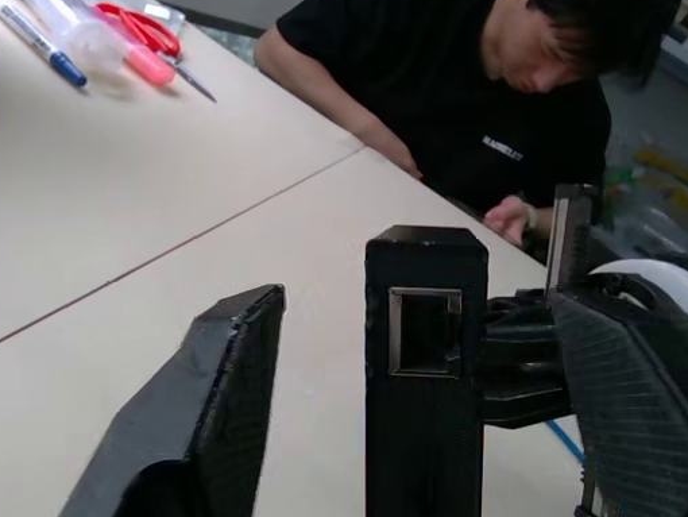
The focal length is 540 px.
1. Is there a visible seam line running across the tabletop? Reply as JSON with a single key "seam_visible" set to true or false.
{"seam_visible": true}
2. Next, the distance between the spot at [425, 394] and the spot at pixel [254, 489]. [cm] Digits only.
3.7
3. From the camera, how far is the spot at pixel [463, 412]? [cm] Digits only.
10.3
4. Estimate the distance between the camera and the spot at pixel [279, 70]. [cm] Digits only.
86.2
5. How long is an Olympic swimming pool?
50 metres
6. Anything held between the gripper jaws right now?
No, the gripper doesn't appear to be holding anything.
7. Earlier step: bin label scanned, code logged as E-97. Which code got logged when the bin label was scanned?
The logged code was E-97.
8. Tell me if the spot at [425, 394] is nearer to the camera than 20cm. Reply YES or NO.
YES.
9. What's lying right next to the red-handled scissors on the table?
A pink marker-like item is lying right next to the red-handled scissors.
